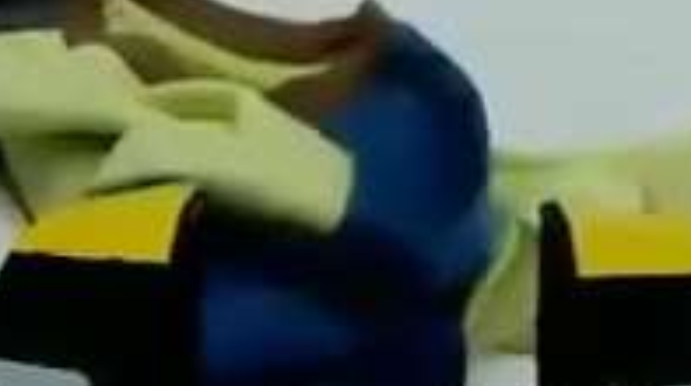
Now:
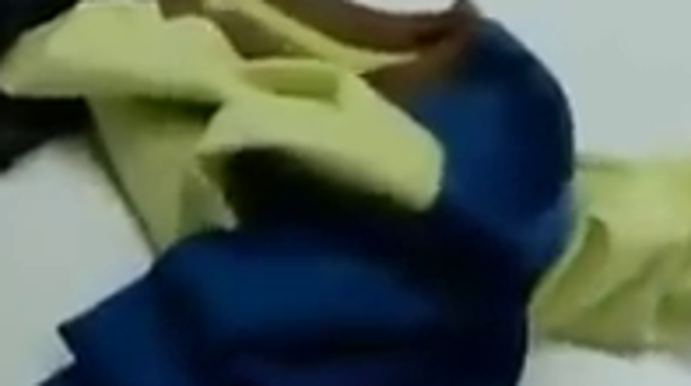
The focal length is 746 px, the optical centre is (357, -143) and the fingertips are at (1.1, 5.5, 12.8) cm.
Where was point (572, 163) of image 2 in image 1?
[489, 165]
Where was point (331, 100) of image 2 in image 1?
[230, 120]
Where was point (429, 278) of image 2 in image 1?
[350, 302]
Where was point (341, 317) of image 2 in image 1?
[267, 349]
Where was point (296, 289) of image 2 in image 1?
[221, 323]
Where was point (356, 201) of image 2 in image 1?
[260, 227]
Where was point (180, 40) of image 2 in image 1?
[82, 70]
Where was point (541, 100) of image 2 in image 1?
[454, 100]
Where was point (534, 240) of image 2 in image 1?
[451, 251]
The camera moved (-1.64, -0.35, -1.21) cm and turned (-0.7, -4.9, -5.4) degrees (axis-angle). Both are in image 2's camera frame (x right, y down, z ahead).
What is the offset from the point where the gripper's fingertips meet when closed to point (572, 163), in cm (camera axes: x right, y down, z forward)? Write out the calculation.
Same point in image 1: (489, 165)
Lens distortion: too large to triangulate
Depth ≈ 19.2 cm
Right of the camera ≈ 6.1 cm
Down from the camera ≈ 8.6 cm
Offset = (right, down, depth) − fingertips = (6.1, 8.6, 19.2) − (1.1, 5.5, 12.8) = (5.0, 3.1, 6.4) cm
Would closing now pinch that exact spot? no
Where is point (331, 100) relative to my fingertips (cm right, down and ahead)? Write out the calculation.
Same point in image 1: (230, 120)
Lens distortion: too large to triangulate
Depth ≈ 20.5 cm
Right of the camera ≈ -0.7 cm
Down from the camera ≈ 6.9 cm
Offset = (right, down, depth) − fingertips = (-0.7, 6.9, 20.5) − (1.1, 5.5, 12.8) = (-1.8, 1.4, 7.7) cm
Would closing now pinch that exact spot? no
